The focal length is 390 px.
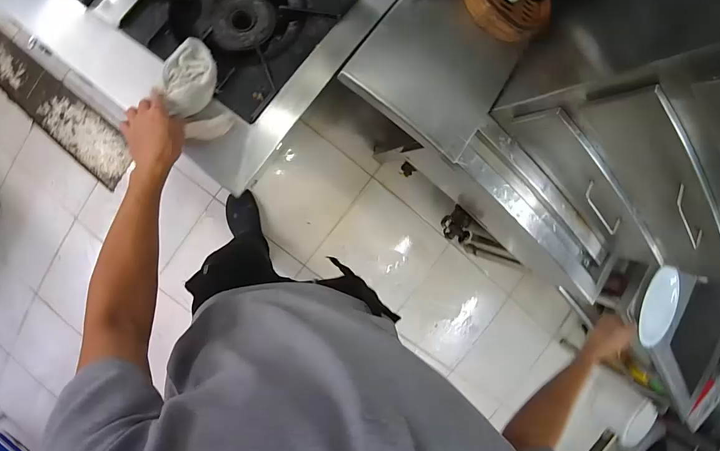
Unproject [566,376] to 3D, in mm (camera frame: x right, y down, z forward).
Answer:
(322, 226, 492)

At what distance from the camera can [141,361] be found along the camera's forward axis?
1.047ft

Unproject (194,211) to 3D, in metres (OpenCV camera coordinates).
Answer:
(-0.578, -0.049, 1.263)

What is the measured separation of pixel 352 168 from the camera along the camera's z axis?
135.1cm

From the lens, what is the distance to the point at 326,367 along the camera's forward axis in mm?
297

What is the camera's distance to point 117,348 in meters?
0.30

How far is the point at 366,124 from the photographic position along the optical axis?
1303mm

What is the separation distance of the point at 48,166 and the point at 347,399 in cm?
146.4

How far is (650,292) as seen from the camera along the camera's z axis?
0.66m

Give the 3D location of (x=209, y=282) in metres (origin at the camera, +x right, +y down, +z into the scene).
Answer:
(-0.239, 0.094, 0.578)

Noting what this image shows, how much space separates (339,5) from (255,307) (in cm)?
49.9

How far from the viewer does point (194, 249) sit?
4.104ft

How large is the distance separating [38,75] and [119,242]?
1381 mm

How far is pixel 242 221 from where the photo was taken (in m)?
1.25

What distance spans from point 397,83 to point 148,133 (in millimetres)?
373

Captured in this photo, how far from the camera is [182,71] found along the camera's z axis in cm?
50.3
